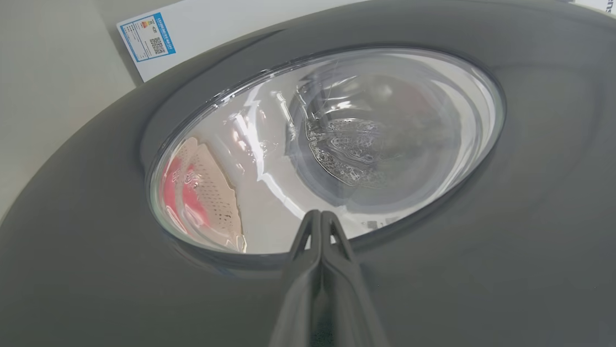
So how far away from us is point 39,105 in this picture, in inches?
~16 inches.
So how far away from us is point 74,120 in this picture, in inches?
~17 inches.
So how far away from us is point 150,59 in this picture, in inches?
~19 inches.
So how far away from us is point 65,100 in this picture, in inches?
~17 inches.
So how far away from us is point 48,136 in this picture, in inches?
~16 inches.
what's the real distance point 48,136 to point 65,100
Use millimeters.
~65 millimeters.
